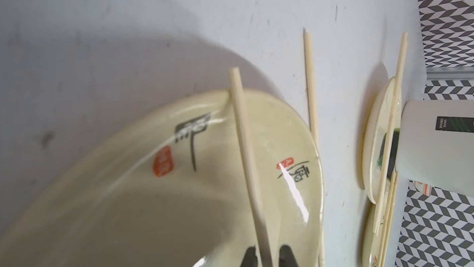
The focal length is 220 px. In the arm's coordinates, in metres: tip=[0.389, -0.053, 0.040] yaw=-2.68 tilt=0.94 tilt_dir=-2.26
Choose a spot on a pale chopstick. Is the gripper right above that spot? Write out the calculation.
Pale chopstick: at (239, 104)
Where the gripper would land: (226, 235)
Offset right in the picture ≈ -0.004 m
Offset up in the picture ≈ 0.059 m
Picture right, in the arm's axes = (cos(yaw), sin(yaw)) = (cos(-2.68), sin(-2.68)) = (-0.895, -0.445)
Picture up, in the arm's axes = (-sin(yaw), cos(yaw)) = (0.445, -0.895)
Move = offset right * picture right + offset up * picture up = -0.004 * (-0.895, -0.445) + 0.059 * (0.445, -0.895) = (0.030, -0.051) m
New position = tip + move = (0.389, -0.053) + (0.030, -0.051) = (0.419, -0.104) m
Distance to move = sqrt(0.030^2 + (-0.051)^2) = 0.059 m
Lined up (within 0.02 m)? 0.059 >= 0.02, so no
